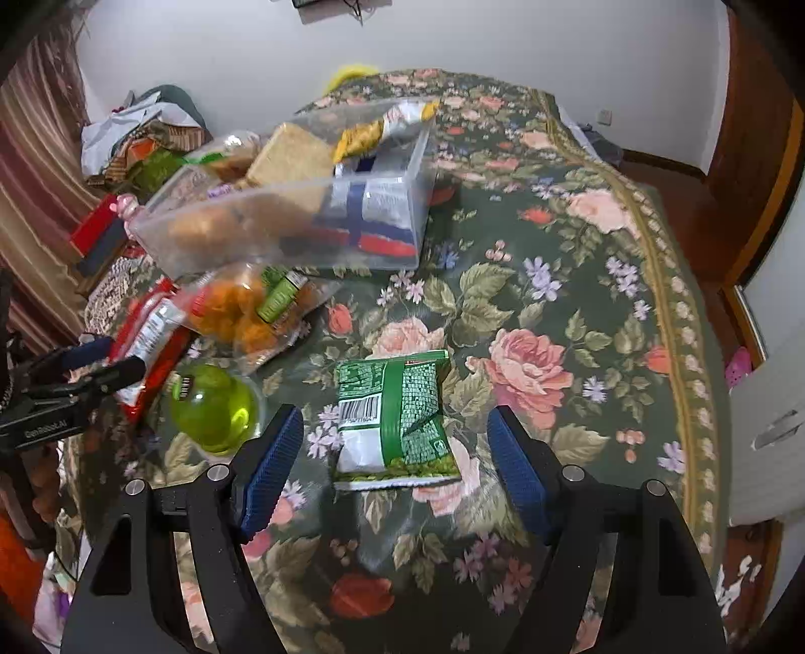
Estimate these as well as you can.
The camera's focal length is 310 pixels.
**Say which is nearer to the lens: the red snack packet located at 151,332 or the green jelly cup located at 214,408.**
the green jelly cup

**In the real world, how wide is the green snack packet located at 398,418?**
4.7 cm

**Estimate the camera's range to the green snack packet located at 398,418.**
12.8 cm

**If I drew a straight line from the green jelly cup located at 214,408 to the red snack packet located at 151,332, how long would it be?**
10.4 cm

